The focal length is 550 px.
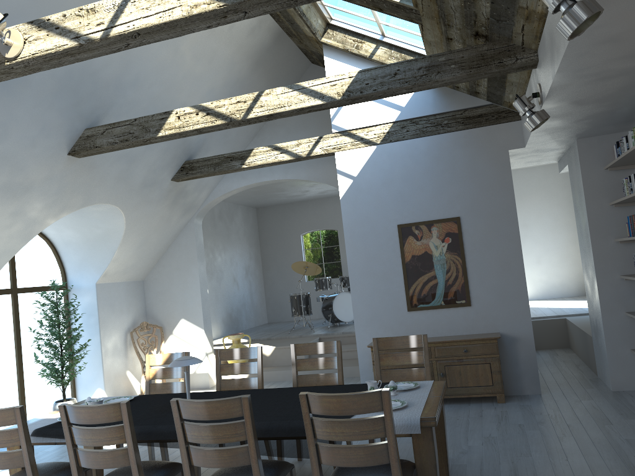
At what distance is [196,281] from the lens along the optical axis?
28.8ft

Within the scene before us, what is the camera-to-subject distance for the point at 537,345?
8840mm

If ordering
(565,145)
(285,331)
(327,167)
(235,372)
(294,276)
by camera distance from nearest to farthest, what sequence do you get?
(235,372)
(565,145)
(327,167)
(285,331)
(294,276)

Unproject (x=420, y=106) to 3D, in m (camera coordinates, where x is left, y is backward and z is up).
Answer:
(-1.24, -6.60, 1.58)

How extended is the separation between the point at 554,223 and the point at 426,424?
10.2 metres

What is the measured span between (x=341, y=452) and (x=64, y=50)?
2.80 meters

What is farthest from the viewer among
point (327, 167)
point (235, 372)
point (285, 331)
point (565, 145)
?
point (285, 331)

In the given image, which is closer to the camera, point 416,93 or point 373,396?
point 373,396

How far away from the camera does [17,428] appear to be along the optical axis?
10.9 ft

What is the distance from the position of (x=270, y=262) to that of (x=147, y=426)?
10.4 m

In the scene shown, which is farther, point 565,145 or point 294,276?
point 294,276

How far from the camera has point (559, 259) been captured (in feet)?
39.5

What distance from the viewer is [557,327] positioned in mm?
8769

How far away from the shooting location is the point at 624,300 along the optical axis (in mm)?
5915

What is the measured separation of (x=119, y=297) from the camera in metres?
8.41

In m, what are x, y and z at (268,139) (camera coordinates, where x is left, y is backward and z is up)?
(0.76, -8.52, 1.53)

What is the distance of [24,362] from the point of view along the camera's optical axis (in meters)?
7.21

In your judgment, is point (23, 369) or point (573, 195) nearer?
point (573, 195)

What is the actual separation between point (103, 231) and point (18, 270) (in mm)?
1172

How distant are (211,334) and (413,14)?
6.04 meters

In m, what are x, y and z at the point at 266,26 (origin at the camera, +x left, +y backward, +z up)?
(0.63, -6.78, 2.61)

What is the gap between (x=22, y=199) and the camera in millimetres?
5618

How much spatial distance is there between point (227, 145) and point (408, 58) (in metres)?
2.97
